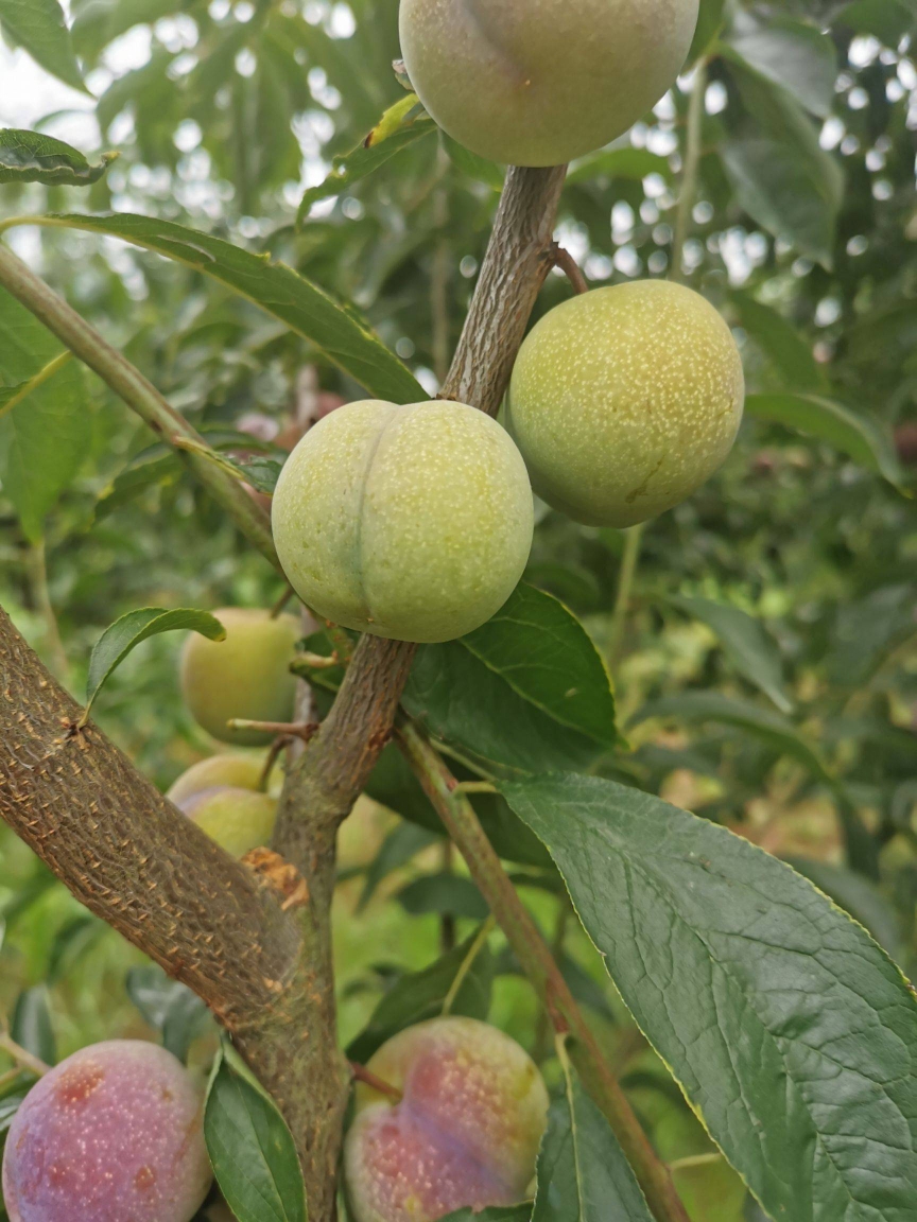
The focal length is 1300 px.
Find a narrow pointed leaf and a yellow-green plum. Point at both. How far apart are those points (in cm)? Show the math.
Narrow pointed leaf: at (272, 297), depth ≈ 25.5 cm
Yellow-green plum: at (403, 520), depth ≈ 21.5 cm
Offset across the image ≈ 5.4 cm
Depth offset = 25.5 − 21.5 = 4.0 cm
Straight-line distance = √(offset across the image² + depth offset²) = √(5.4² + 4.0²) = 6.7 cm
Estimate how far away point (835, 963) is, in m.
0.223
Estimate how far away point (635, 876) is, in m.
0.237
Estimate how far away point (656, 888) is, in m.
0.236
